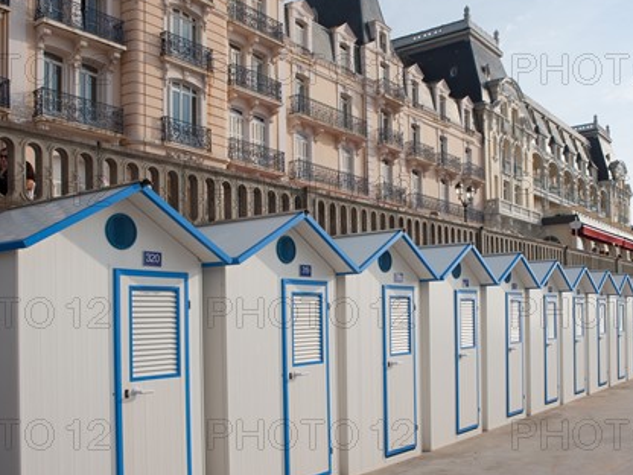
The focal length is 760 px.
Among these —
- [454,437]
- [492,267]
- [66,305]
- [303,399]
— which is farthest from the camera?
[492,267]

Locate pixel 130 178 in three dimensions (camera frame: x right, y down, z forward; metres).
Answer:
(-2.13, -0.67, 8.87)

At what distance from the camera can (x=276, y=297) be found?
27.1 feet

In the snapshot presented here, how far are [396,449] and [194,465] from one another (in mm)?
3795

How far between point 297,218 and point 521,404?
24.9 feet

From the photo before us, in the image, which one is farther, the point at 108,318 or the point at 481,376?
the point at 481,376

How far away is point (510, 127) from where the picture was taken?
169 ft

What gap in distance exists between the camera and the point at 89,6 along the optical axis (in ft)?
82.7

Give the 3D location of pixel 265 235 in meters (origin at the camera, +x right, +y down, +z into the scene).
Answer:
(-0.53, -0.02, 8.09)

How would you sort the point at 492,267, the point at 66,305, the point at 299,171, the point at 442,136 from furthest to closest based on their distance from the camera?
the point at 442,136 → the point at 299,171 → the point at 492,267 → the point at 66,305

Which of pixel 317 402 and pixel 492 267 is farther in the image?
pixel 492 267

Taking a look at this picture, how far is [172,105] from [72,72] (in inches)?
153

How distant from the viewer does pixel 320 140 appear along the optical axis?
117 feet

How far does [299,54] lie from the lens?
3428cm

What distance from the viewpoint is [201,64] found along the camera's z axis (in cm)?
2806

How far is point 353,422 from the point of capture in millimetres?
9354

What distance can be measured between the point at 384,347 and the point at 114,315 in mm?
4437

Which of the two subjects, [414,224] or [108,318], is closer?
[108,318]

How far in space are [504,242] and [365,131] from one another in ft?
64.2

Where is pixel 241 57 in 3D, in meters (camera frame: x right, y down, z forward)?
(-3.04, -7.32, 31.22)

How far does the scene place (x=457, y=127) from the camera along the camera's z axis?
151 ft

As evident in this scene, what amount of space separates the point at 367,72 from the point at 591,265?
53.2 ft

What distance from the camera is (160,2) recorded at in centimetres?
2671
